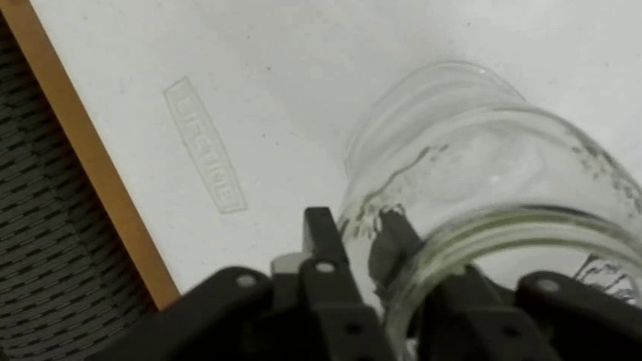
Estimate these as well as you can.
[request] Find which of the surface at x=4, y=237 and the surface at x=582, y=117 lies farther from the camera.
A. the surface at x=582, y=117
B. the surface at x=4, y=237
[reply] B
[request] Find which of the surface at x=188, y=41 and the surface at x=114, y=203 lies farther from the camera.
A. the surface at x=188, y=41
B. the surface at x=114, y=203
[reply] B
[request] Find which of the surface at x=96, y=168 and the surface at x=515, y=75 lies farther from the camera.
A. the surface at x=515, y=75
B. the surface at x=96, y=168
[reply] B
